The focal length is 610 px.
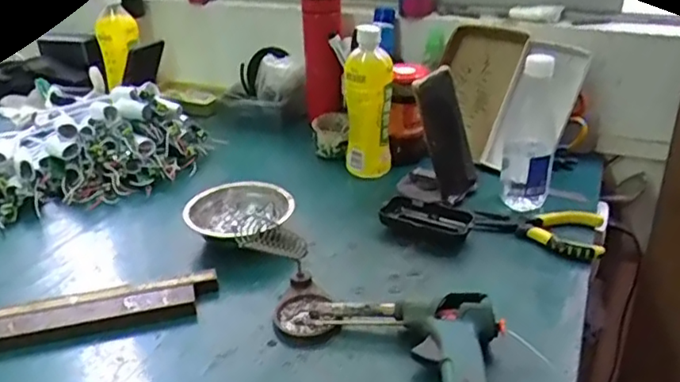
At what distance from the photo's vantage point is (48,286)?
65.1 cm

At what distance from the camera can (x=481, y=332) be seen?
52.3 centimetres

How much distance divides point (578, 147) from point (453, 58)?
216 millimetres

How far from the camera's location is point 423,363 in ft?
1.709

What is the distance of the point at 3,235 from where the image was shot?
0.735m

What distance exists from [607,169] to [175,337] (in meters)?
0.569

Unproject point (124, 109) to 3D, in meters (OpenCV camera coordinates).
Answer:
(-0.307, -0.116, 0.866)

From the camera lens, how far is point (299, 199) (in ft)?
2.568

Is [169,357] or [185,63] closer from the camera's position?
[169,357]

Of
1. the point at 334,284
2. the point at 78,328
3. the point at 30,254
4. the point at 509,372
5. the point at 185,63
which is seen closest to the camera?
the point at 509,372

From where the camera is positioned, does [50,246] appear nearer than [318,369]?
No

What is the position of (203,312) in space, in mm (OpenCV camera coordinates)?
(-140, 125, 623)

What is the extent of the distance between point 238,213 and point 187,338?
19.9 cm

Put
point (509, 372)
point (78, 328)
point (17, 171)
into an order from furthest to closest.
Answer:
point (17, 171) → point (78, 328) → point (509, 372)

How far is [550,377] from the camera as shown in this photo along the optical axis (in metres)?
0.505

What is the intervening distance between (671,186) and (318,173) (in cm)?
44.9

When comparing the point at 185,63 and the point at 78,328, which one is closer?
the point at 78,328

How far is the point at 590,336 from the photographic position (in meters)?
0.899

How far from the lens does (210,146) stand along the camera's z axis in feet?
2.989

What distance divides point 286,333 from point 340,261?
12.7 centimetres

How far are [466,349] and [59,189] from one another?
0.579 m

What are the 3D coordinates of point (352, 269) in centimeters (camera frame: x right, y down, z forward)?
(1.3, 8.5, 66.5)

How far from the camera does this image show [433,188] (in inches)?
29.93
